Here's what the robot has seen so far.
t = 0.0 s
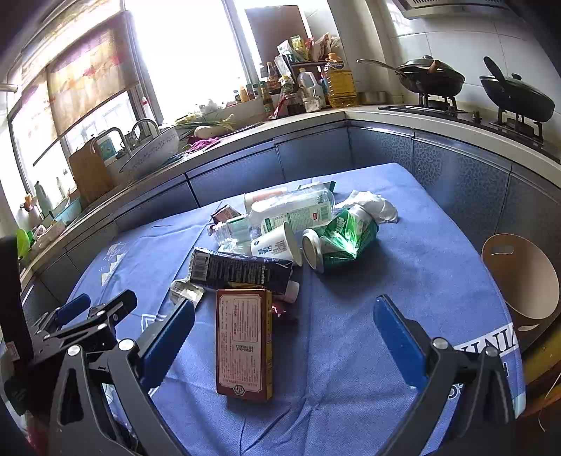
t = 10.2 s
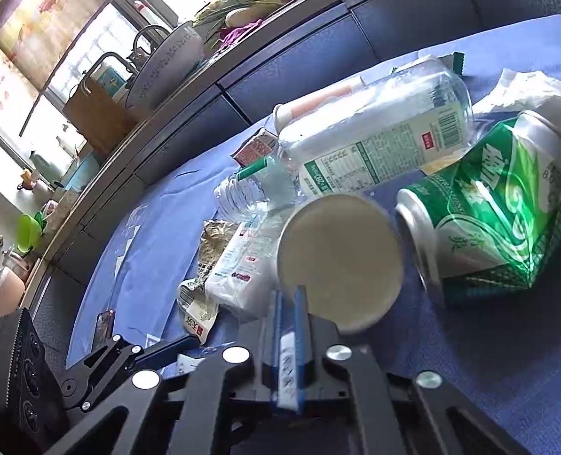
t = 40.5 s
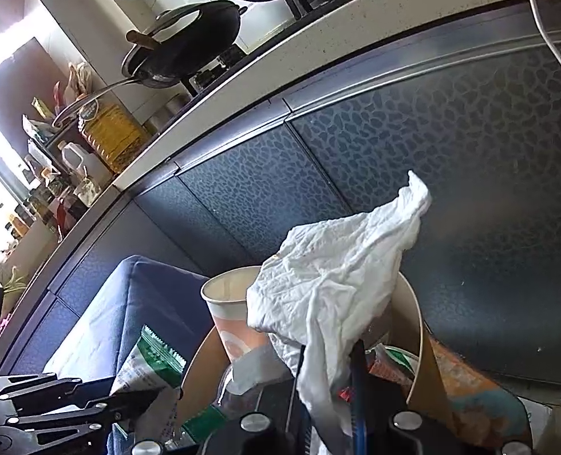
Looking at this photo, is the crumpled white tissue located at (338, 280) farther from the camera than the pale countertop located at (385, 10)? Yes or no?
No

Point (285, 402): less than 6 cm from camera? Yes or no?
No

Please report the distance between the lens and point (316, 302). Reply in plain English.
Roughly 11.6 cm.

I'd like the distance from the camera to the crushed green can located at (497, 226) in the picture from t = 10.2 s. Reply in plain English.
The camera is 11.0 cm from the crushed green can located at (497, 226) in the picture from t = 10.2 s.

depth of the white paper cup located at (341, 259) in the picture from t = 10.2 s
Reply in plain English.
The camera is 14.7 cm from the white paper cup located at (341, 259) in the picture from t = 10.2 s.

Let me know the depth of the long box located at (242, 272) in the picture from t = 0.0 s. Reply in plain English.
Close to 24.8 cm.

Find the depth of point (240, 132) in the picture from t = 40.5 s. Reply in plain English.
It's about 48.8 cm away.

